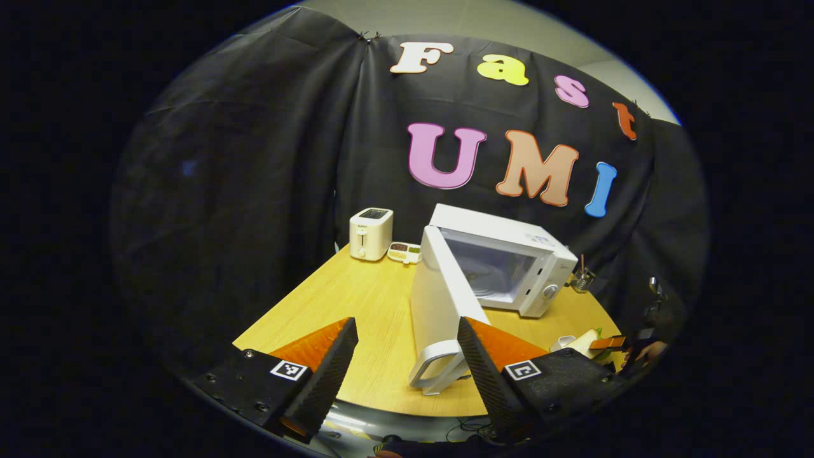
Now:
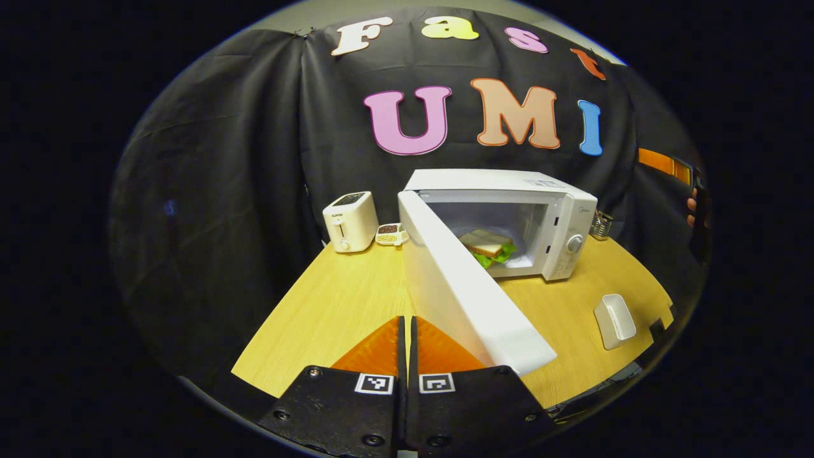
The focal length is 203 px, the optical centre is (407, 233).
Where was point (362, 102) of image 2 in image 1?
[405, 128]
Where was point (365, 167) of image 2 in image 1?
[392, 187]
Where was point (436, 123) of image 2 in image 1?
[465, 165]
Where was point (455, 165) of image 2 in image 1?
[472, 206]
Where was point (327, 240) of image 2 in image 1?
[341, 244]
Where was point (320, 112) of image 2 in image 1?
[368, 127]
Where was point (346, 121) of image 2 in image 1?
[387, 141]
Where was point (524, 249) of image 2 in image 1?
[509, 288]
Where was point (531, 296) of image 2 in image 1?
[504, 325]
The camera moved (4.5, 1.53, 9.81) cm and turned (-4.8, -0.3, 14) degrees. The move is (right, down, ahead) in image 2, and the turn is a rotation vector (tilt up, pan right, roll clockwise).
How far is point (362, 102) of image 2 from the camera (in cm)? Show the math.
Same point in image 1: (405, 128)
Lens distortion: too large to triangulate
Depth ≈ 57.4 cm
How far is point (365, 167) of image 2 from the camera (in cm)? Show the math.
Same point in image 1: (392, 187)
Lens distortion: too large to triangulate
Depth ≈ 70.2 cm
